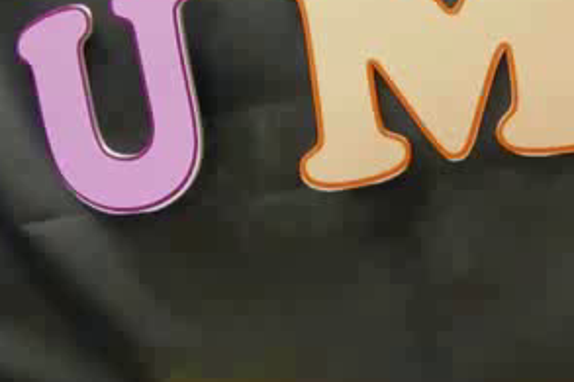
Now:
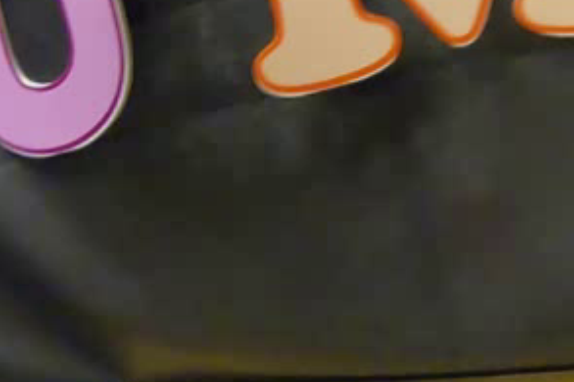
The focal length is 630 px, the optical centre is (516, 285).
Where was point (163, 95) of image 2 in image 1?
[225, 177]
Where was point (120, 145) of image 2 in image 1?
[183, 212]
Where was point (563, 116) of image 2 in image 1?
[529, 215]
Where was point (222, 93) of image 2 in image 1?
[272, 180]
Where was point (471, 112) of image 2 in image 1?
[460, 208]
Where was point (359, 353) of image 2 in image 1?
out of view
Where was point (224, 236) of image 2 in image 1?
[262, 292]
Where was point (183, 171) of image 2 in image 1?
[234, 238]
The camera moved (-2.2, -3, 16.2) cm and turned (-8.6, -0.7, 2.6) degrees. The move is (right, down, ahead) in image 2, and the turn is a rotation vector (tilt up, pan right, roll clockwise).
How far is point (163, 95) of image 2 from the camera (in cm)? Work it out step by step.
Same point in image 1: (225, 177)
Lens distortion: too large to triangulate
Depth by eye ≈ 46.9 cm
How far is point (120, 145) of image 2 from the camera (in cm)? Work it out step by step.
Same point in image 1: (183, 212)
Lens distortion: too large to triangulate
Depth by eye ≈ 48.6 cm
